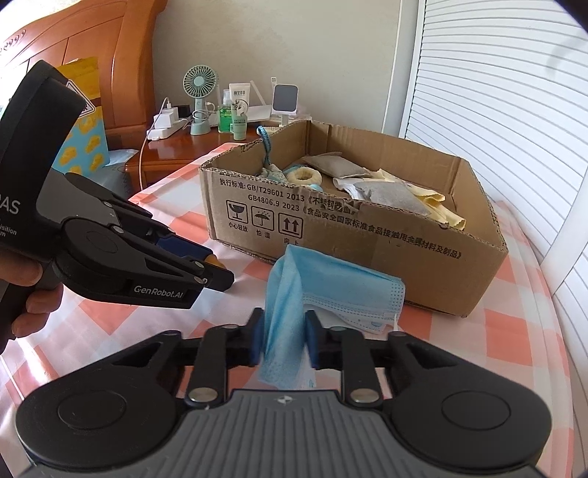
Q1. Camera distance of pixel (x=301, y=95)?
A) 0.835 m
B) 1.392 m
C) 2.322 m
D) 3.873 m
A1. A

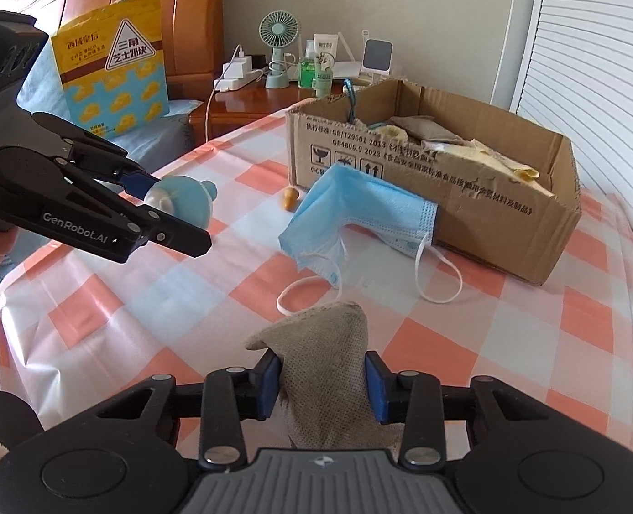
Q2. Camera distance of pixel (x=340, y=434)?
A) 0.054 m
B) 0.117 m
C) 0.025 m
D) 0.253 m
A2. B

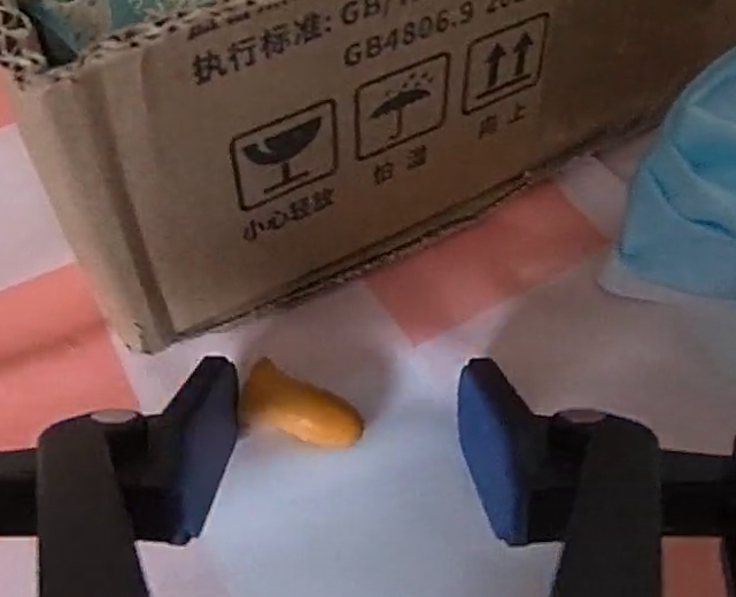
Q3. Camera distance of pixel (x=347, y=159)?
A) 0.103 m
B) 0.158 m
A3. B

